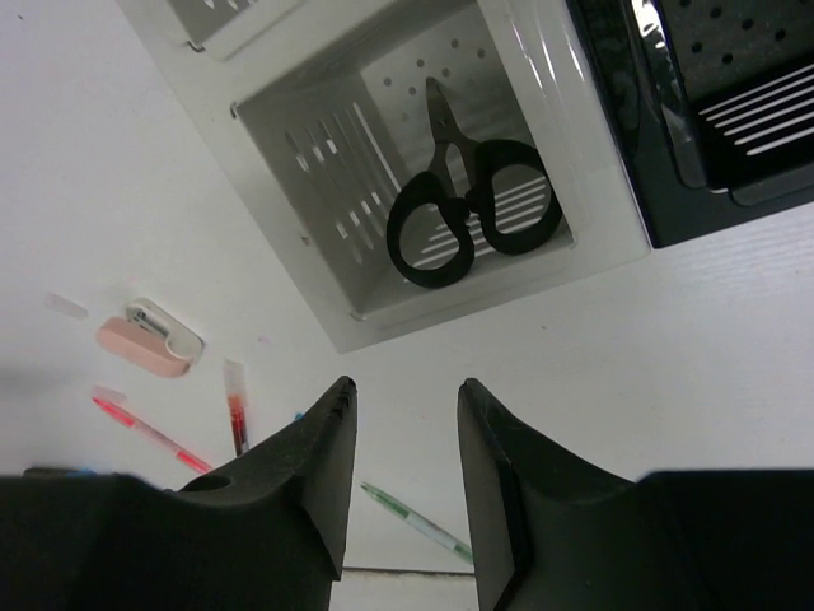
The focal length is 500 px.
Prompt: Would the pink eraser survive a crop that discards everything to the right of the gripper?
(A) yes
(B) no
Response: (A)

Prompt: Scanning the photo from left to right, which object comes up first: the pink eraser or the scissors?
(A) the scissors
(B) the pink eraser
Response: (B)

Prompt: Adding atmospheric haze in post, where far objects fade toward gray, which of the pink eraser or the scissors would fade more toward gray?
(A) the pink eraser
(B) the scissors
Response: (A)

